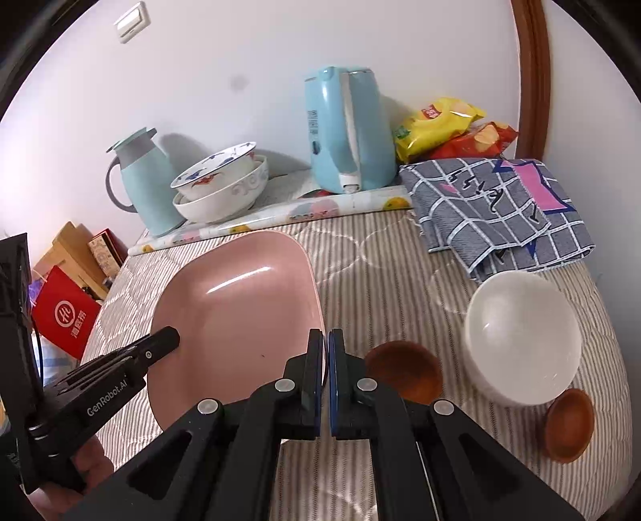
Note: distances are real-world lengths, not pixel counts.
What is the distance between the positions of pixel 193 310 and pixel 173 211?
0.392 meters

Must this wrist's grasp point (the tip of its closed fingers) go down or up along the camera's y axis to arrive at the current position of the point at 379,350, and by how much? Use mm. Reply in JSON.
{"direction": "down", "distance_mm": 30}

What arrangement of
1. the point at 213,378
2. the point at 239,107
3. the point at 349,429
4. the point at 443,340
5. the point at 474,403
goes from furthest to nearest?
the point at 239,107 → the point at 443,340 → the point at 474,403 → the point at 213,378 → the point at 349,429

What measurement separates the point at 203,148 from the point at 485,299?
591 mm

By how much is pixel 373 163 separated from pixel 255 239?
0.257 meters

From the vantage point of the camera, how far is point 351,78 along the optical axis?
258 millimetres

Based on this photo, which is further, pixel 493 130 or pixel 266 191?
pixel 266 191

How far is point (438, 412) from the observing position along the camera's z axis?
0.061 metres

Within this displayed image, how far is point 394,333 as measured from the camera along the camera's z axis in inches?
9.26

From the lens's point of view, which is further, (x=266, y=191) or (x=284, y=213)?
(x=266, y=191)

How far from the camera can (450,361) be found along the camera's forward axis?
0.202m

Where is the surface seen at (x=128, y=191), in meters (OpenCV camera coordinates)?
(-0.422, -0.174, 0.383)

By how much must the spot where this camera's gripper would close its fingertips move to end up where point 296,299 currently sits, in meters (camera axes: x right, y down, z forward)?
(-0.019, -0.020, 0.021)

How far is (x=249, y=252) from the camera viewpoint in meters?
0.177

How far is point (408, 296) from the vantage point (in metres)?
0.259

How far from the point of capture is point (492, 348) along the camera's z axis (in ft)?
0.646

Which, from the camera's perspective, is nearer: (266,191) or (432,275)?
(432,275)

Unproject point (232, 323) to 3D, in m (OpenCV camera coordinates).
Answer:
(-0.065, 0.035, 0.161)

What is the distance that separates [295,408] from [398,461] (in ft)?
0.122

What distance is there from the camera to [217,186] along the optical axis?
14.06 inches

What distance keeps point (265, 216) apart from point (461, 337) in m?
0.318

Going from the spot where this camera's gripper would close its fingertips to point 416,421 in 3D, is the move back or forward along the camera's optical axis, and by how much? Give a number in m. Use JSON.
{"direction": "back", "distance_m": 0.066}

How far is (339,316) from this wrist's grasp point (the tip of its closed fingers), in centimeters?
13.4

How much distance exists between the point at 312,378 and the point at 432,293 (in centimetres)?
21.2

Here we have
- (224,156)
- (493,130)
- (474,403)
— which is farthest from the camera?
(224,156)

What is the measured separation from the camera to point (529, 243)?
0.788 feet

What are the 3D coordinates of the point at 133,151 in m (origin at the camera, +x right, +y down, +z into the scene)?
(-0.386, -0.244, 0.337)
